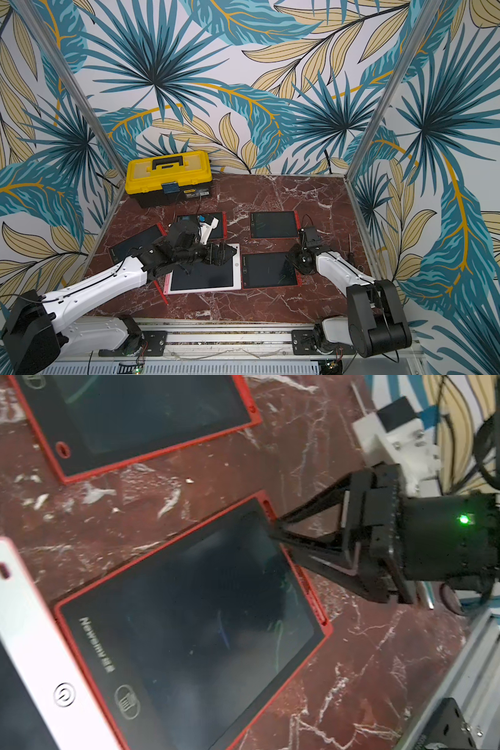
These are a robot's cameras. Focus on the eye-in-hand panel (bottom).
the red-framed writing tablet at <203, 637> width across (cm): 14.2
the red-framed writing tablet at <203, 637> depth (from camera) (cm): 30.6
